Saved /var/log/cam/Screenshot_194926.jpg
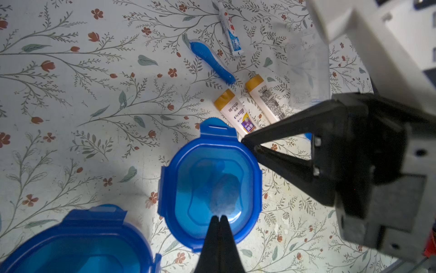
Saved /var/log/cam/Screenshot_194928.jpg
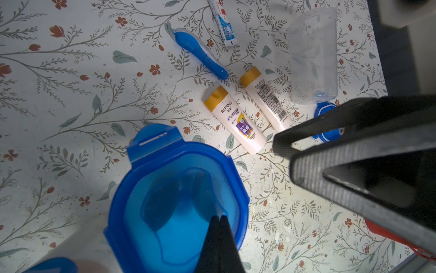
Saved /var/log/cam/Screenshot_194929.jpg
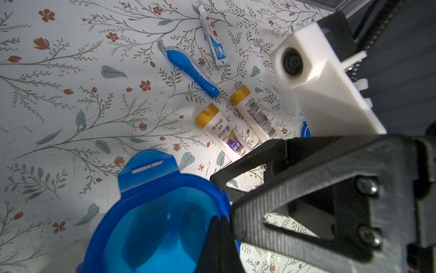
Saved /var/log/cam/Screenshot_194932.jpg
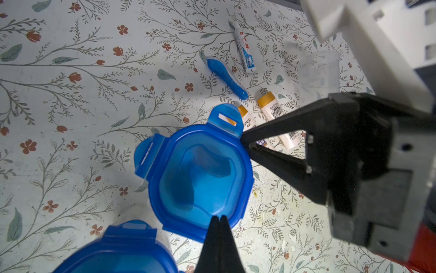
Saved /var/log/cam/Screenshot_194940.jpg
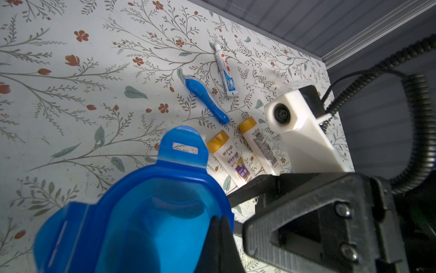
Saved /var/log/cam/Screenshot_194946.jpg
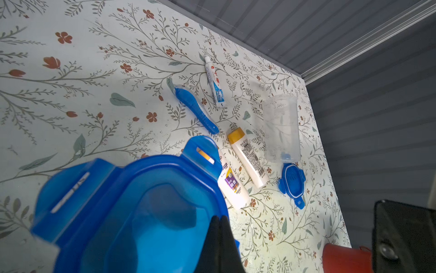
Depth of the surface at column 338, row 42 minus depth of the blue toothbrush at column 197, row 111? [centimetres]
The surface at column 338, row 42 is 25.6 centimetres farther back.
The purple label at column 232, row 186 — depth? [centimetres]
The purple label at column 232, row 186 sits about 25.8 centimetres away.
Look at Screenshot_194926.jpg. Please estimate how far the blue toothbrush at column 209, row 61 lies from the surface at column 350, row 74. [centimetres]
Estimated: 43.4 centimetres.
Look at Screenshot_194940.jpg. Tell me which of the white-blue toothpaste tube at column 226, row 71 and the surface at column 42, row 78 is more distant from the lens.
The white-blue toothpaste tube at column 226, row 71, I'd say.
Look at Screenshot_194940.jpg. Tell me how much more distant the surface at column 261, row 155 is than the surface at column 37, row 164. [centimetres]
My estimate is 13.1 centimetres.
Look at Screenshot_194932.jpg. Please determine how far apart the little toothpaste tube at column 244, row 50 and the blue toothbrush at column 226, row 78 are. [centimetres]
Looks like 8.1 centimetres.
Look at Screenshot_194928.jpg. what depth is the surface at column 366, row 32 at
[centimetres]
I'd estimate 42.4 centimetres.
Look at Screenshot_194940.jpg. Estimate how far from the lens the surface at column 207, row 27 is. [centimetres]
Close to 33.2 centimetres.
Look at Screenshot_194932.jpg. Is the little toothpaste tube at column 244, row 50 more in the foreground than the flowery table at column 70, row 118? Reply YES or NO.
NO
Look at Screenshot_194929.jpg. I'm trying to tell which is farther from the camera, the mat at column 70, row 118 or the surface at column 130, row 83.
The surface at column 130, row 83, it's more distant.
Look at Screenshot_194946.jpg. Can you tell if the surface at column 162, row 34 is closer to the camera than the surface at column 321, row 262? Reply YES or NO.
YES
